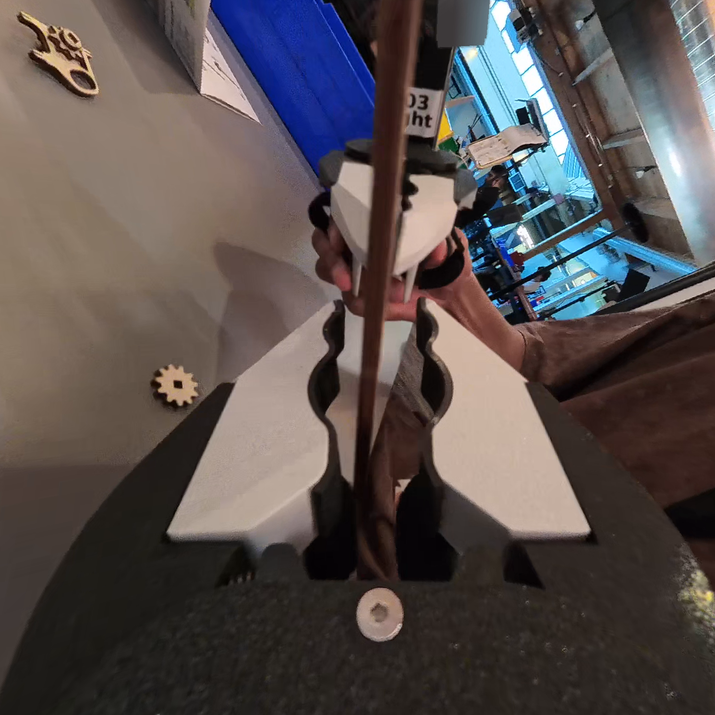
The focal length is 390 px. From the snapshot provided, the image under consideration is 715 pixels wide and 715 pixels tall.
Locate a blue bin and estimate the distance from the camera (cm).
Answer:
(284, 34), 41.9 cm

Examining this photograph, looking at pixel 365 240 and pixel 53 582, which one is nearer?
pixel 53 582

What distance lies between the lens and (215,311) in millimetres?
224

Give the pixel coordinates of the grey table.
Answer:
[74, 234]

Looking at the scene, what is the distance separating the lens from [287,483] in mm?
73

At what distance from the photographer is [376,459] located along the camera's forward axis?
0.318 meters

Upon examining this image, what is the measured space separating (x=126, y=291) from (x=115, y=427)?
2.58 inches

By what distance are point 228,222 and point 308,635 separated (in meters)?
0.274

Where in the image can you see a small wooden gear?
(175,385)

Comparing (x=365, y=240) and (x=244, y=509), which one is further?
(x=365, y=240)

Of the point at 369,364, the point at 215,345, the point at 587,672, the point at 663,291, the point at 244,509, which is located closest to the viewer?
the point at 587,672

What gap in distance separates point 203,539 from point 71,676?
20 mm

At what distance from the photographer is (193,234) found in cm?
23.9

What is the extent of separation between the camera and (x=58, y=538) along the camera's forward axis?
0.125 m

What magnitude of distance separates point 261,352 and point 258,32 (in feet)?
1.335

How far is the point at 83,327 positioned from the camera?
16.0 centimetres

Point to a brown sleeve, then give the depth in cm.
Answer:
(672, 383), 30.9 cm

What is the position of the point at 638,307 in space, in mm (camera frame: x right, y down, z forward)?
(486, -87, 630)

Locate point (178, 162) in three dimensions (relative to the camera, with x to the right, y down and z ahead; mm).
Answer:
(-116, -129, 259)

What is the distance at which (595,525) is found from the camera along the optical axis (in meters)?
0.063

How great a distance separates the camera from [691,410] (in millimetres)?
290
